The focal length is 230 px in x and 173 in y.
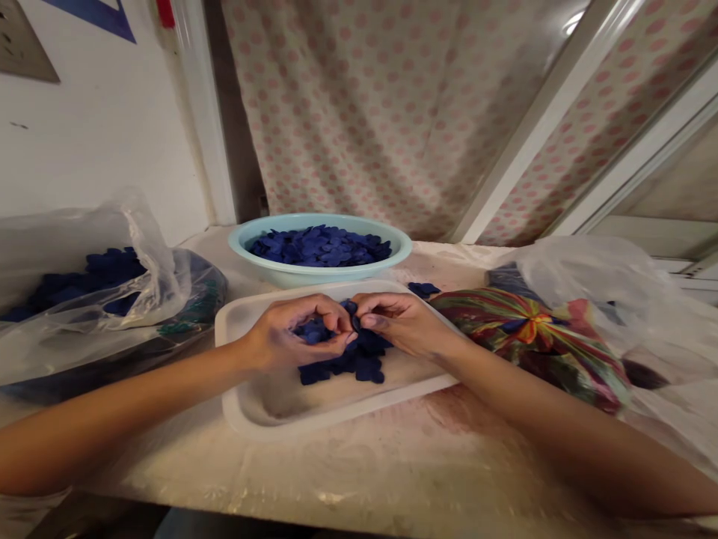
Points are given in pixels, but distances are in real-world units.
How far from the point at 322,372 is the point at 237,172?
0.93 metres

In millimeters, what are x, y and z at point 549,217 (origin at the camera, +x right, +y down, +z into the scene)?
(629, -235, 937)

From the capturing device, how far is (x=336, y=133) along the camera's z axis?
2.216ft

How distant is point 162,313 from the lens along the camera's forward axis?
23.0 cm

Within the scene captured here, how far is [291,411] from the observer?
0.24 meters

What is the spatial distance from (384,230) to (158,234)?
0.43 metres

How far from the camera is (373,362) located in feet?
1.05

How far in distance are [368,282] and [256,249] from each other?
9.03 inches

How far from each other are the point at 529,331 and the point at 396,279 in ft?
0.84

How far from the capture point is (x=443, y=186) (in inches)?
31.67

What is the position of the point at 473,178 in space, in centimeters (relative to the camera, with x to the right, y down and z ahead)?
(33.9, -36.9, 80.1)

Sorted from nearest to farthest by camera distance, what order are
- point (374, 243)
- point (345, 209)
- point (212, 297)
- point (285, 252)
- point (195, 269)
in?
point (212, 297)
point (195, 269)
point (285, 252)
point (374, 243)
point (345, 209)

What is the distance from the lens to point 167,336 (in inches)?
9.16

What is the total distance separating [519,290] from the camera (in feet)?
1.58

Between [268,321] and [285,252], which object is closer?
[268,321]

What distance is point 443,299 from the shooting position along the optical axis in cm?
40.1

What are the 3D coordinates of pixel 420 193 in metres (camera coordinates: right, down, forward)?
(0.188, -0.322, 0.805)

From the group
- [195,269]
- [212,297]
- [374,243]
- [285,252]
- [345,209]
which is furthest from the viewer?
[345,209]

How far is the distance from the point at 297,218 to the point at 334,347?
1.322ft

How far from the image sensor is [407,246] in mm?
460

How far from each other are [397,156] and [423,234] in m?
0.37

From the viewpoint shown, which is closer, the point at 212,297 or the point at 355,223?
the point at 212,297

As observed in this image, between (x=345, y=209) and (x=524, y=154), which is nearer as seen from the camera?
(x=524, y=154)
